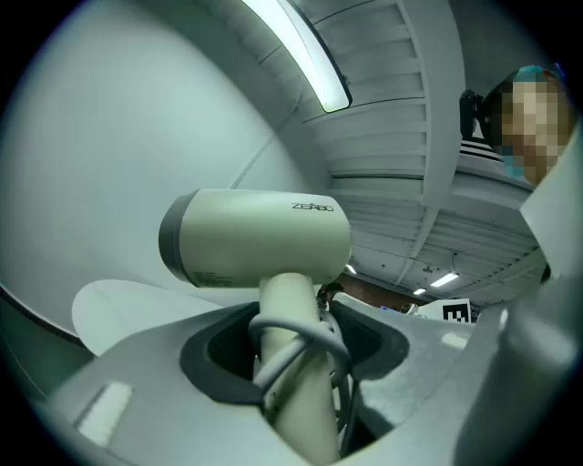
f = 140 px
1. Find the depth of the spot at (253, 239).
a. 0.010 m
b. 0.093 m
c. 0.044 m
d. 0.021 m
b
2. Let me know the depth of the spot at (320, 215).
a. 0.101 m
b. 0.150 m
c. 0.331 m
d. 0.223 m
a
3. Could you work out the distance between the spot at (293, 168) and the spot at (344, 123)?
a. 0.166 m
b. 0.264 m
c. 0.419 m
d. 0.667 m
d
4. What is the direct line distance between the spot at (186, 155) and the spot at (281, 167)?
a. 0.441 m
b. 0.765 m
b
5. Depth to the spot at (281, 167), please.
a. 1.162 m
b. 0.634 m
a
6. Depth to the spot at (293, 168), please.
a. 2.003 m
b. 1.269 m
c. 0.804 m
b
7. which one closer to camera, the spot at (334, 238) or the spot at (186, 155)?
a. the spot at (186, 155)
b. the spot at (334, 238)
b
